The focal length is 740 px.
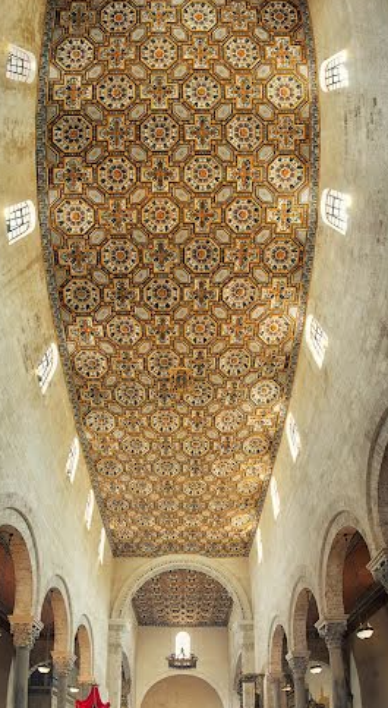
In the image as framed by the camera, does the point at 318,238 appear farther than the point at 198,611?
No

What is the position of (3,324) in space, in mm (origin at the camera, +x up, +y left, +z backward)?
(499, 3247, -12524)

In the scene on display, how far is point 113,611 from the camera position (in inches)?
1096

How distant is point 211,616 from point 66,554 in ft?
73.2

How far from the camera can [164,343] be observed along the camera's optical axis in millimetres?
17489

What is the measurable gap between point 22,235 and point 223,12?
521cm

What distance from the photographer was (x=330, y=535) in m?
14.5

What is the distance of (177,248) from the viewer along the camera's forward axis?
1537 centimetres

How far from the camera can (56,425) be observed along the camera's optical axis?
17.2 meters

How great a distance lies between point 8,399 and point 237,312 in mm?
5940

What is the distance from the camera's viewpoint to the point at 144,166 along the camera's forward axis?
14.2 m

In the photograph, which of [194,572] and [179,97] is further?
[194,572]

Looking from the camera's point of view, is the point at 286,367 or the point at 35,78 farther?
the point at 286,367

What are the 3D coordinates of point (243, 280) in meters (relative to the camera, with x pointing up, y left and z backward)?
(1.57, -1.07, -15.94)

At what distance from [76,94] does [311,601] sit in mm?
15495

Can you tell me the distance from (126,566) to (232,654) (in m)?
11.0

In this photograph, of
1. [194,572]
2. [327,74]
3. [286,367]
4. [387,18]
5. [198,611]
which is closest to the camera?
[387,18]

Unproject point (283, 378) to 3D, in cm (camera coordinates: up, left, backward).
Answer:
(-62, -221, -1837)

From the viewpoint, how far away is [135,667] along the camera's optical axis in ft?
125

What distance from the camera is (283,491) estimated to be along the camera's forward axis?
20.5 metres

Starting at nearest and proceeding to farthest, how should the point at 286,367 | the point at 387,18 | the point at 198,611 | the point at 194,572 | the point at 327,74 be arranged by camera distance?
1. the point at 387,18
2. the point at 327,74
3. the point at 286,367
4. the point at 194,572
5. the point at 198,611

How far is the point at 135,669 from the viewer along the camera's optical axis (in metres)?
38.1

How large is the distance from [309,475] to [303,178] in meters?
6.57
